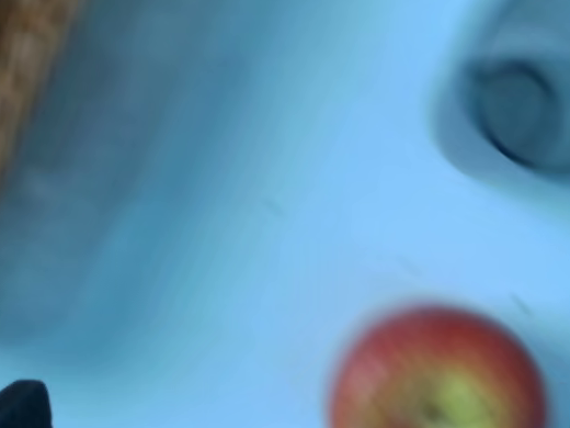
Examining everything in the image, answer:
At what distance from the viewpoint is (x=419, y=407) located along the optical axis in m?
0.227

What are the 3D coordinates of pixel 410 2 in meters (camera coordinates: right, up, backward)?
(0.053, 0.090, -0.287)

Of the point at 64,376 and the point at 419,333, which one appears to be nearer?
the point at 419,333

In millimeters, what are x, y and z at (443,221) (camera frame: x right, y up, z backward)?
(69, -3, -289)

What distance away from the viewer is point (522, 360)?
0.767ft

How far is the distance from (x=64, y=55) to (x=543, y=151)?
21.1 centimetres

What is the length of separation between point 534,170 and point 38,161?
0.216m

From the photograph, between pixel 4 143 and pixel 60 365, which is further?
pixel 60 365

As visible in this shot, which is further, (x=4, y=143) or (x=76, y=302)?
(x=76, y=302)

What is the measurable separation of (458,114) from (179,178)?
124mm

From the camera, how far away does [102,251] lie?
299 millimetres

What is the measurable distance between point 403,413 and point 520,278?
0.096 metres

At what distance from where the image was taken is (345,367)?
0.780 ft

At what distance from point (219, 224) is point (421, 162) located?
92mm

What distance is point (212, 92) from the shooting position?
0.966 ft

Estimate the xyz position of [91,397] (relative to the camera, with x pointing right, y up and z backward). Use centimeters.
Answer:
(-8.7, -8.3, -30.2)

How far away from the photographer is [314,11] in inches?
11.44

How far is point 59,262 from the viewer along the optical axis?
30.1 centimetres

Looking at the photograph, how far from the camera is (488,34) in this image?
28.5cm

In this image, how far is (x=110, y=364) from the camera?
0.987 feet

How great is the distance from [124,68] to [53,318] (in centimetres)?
11.6
